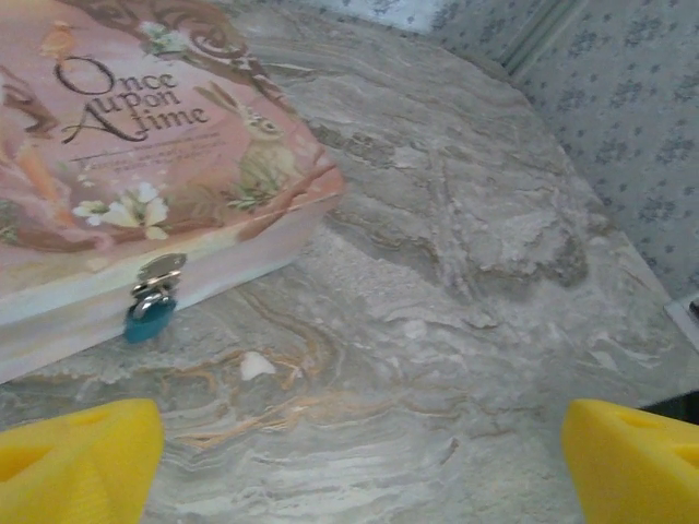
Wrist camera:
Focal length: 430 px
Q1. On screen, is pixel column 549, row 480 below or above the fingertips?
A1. below

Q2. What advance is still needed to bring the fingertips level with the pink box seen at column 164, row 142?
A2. 15.2cm

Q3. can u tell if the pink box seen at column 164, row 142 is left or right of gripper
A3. left

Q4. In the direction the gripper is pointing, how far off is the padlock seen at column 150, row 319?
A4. 11.3cm

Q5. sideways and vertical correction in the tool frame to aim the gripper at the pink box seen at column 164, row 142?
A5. left: 10.0cm, up: 3.3cm

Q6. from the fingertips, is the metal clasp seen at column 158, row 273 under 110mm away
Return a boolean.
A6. false

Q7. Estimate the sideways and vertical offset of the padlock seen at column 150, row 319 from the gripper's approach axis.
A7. left: 10.7cm, down: 4.8cm

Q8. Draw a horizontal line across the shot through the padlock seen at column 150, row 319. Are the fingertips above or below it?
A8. below

